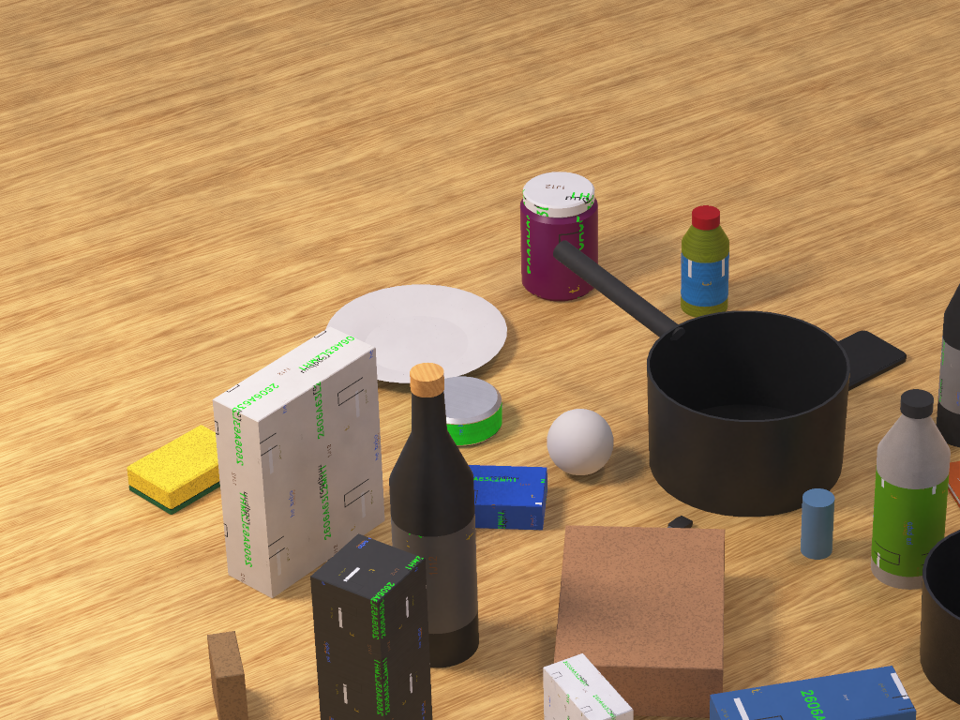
The distance between the lens and the spot at pixel (357, 434) is 2.86 meters.
The camera sees the box located at (510, 497) at a depth of 2.92 meters.
The estimated distance from the spot at pixel (357, 434) to the bottle located at (704, 264) is 0.52 meters.
A straight line from the spot at pixel (857, 636) to the jar located at (553, 223) would be 0.65 meters long.
Seen from the camera, the spot at pixel (760, 354) lies at a depth of 3.06 meters.
From the viewpoint of this photo, the cylinder located at (817, 523) is 2.85 meters away.
The z-distance from the camera to the spot at pixel (542, 130) is 3.60 meters.
The scene depth at the bottle located at (704, 264) is 3.20 meters.
